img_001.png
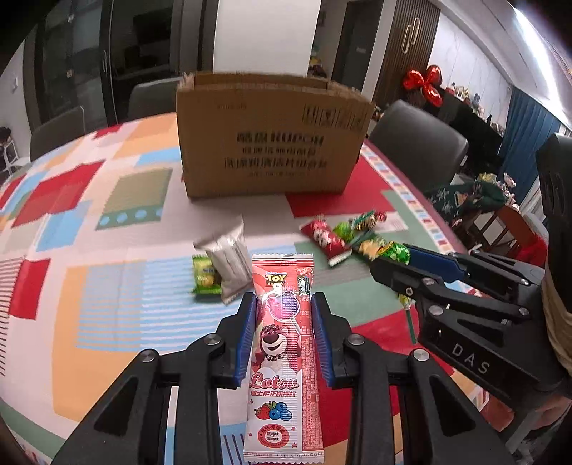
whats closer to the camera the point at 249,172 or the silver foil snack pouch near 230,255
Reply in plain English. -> The silver foil snack pouch near 230,255, by the look of it.
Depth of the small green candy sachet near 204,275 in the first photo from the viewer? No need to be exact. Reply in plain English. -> 8 in, roughly.
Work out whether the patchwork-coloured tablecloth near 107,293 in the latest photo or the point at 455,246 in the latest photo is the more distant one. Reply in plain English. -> the point at 455,246 in the latest photo
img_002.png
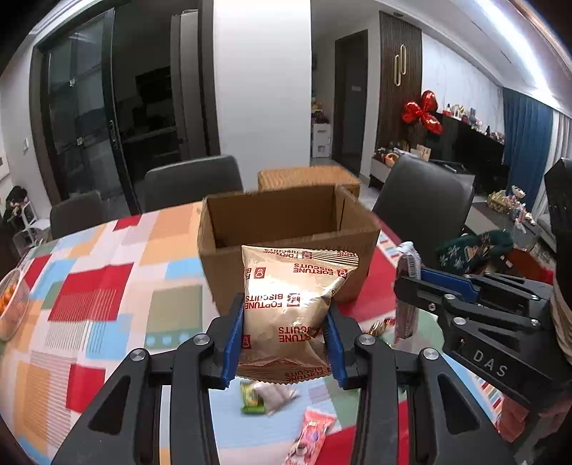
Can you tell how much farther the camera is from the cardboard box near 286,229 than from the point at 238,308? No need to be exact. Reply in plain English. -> That's about 12 in.
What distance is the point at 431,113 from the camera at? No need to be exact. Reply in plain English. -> Somewhere near 78 in.
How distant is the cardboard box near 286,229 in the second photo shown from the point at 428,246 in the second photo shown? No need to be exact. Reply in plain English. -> Looks like 23 in.
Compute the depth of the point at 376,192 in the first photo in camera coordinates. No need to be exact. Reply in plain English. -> Around 14 in.
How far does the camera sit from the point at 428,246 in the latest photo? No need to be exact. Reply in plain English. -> Approximately 26 in.
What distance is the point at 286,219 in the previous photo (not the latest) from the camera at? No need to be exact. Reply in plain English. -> I'd estimate 11 in.
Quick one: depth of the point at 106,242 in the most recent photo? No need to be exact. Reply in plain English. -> Approximately 20 in.
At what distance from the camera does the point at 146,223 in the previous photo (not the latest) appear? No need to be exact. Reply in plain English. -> The point at 146,223 in the previous photo (not the latest) sits about 10 in away.
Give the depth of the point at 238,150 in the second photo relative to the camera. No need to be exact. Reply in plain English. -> Maybe 52 in.
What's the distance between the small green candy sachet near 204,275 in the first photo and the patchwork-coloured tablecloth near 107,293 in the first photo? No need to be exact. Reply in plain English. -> Roughly 5 in in a straight line.
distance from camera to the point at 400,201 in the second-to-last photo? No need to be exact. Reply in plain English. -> The depth is 14 in.
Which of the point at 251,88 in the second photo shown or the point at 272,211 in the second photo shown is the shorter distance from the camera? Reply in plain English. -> The point at 272,211 in the second photo shown is the nearer one.
